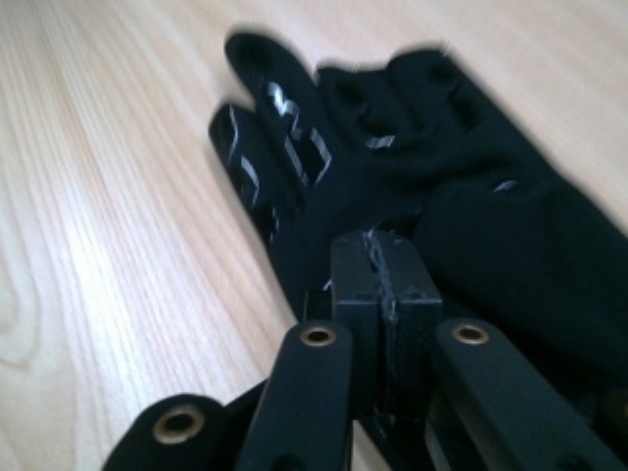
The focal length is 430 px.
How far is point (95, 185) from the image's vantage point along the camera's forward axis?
0.15m

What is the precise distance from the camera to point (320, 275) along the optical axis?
0.349 feet

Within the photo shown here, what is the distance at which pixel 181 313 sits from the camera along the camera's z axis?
127 millimetres

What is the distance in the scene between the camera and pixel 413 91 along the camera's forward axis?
160 mm

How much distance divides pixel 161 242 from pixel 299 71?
0.257 ft

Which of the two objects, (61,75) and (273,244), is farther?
(61,75)

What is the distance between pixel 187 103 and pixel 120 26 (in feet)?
0.19

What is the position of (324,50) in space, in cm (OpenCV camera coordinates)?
(0.5, -7.6, 17.5)

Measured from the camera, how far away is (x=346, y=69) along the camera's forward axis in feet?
0.55

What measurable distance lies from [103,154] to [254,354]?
91mm

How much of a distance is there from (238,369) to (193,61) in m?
0.12

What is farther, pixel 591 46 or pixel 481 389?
pixel 591 46

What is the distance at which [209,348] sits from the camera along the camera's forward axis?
12.3cm

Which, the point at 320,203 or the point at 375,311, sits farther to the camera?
the point at 320,203

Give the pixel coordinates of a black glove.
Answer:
(468,207)

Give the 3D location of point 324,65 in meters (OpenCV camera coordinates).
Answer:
(0.004, -0.067, 0.168)

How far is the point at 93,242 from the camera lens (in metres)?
0.14

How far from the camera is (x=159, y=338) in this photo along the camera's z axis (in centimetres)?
12.4
